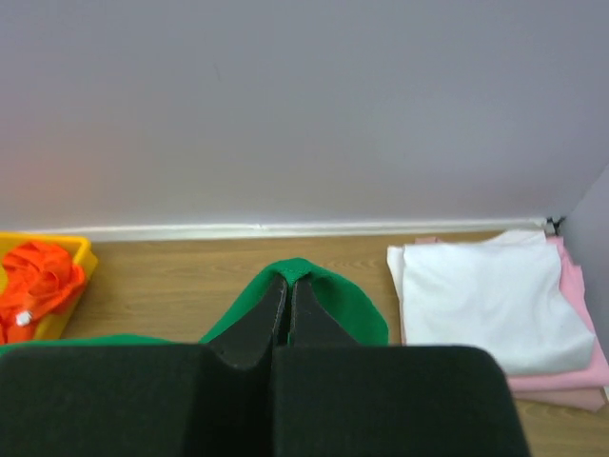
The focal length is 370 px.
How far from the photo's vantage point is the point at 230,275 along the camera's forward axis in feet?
2.214

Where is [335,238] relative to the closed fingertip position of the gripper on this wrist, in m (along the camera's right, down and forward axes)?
(0.058, -0.005, 0.540)

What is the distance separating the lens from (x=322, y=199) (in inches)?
25.91

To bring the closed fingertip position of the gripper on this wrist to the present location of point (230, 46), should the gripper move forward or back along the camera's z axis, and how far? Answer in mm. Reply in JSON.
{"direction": "forward", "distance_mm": 281}

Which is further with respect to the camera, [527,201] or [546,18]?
[527,201]

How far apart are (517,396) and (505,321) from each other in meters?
0.109

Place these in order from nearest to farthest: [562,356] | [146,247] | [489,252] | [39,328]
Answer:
[562,356]
[489,252]
[39,328]
[146,247]

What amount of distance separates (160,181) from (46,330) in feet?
1.008

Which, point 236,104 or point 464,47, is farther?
point 236,104

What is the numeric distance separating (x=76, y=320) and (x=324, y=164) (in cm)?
52.2

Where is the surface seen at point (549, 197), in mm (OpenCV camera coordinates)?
(402, -55, 613)

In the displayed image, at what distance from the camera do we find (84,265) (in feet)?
2.221

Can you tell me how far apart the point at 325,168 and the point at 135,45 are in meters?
0.303

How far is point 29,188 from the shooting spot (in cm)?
68.9

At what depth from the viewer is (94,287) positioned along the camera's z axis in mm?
699

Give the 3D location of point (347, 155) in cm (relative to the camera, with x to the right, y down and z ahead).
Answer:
(6.1, -11.3, 56.5)

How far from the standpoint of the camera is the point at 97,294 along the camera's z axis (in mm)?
688

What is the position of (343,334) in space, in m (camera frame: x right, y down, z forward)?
(0.008, 0.024, 0.086)

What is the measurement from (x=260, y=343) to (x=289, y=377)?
4.9 cm

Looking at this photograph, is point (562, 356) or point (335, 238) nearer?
point (562, 356)

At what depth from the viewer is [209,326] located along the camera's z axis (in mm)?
626

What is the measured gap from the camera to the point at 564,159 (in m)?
0.542

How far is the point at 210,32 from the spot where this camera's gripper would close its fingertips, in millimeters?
377

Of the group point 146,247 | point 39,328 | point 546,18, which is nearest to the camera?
point 546,18

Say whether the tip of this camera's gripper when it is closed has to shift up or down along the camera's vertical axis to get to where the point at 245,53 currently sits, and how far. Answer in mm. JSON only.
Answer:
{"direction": "up", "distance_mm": 227}

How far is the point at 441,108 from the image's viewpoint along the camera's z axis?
483 millimetres

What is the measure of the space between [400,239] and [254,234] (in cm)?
27.2
